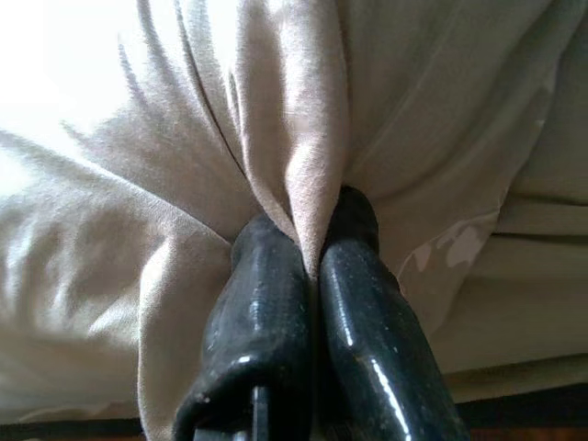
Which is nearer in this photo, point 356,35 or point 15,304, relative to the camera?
point 356,35

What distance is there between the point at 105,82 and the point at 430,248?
0.109 m

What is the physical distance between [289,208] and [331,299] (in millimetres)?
23

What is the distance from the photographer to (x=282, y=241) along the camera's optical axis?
2.82 inches

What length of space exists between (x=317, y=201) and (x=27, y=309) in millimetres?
105

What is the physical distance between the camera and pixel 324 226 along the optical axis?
0.069 m

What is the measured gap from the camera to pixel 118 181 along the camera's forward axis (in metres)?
0.098

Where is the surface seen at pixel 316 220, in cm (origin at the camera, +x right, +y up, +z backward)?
(0.4, 0.0, -6.9)

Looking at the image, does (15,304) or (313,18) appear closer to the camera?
(313,18)

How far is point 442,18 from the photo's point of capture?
3.06 inches

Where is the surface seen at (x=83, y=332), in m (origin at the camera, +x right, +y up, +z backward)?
(-0.068, -0.036, -0.114)

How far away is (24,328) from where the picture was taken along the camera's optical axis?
118mm

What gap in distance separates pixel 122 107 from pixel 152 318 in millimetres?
55

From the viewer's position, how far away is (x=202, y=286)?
99mm

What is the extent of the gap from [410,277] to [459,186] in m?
0.035

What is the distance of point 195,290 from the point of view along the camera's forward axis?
0.320 feet

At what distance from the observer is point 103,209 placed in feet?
0.327

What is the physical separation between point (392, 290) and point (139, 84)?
0.257ft

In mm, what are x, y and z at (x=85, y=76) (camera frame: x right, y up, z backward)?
(-58, 39, -99)

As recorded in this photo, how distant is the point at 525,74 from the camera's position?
9.3cm

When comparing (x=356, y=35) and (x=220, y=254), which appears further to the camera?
(x=220, y=254)
